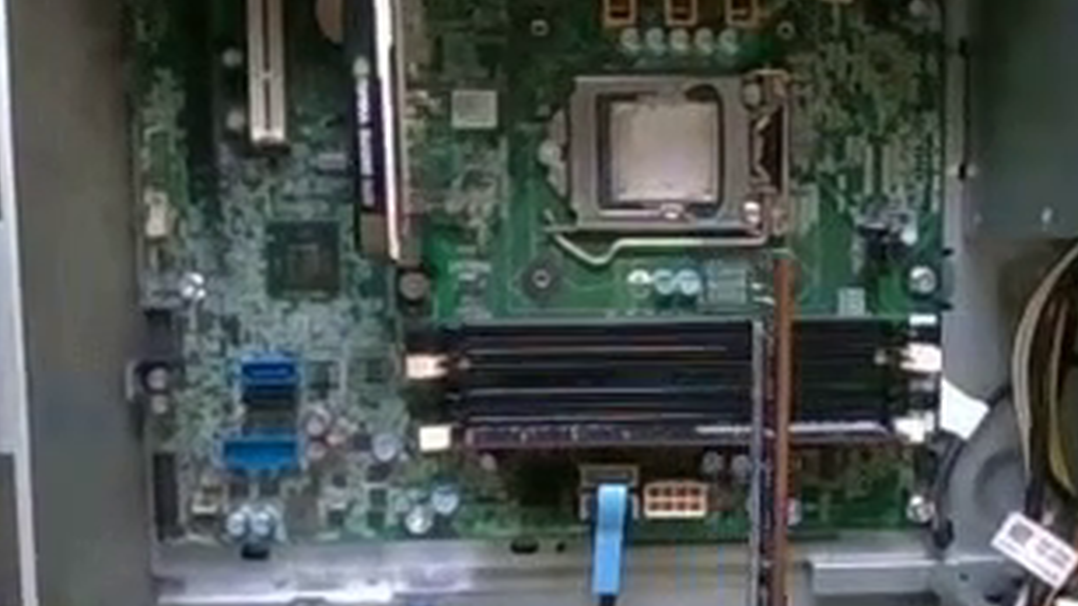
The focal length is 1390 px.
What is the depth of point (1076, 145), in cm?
34.3
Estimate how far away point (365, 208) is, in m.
0.350
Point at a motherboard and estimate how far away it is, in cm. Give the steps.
Position in the image: (656, 1)
Edge pixels: (139, 141), (944, 122)
Apparent span = √((944 - 139)² + (141 - 122)²) = 805 px
True span ≈ 24.3 cm
Distance = focal length · true span / apparent span = 1390 · 24.3 / 805 = 42.0 cm
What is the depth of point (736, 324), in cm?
42.4
